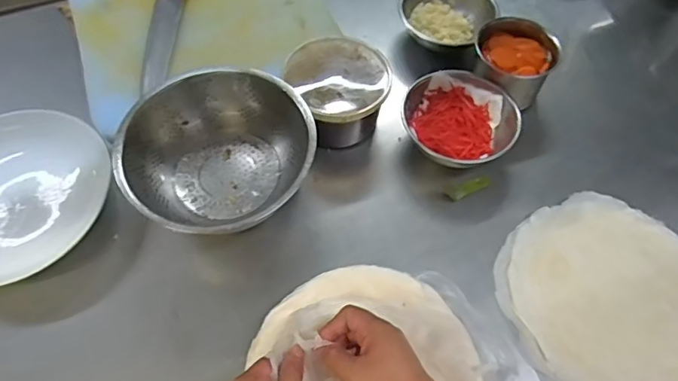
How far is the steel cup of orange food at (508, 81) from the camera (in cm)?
74.8
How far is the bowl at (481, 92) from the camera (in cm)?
71.9
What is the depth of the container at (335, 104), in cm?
71.6
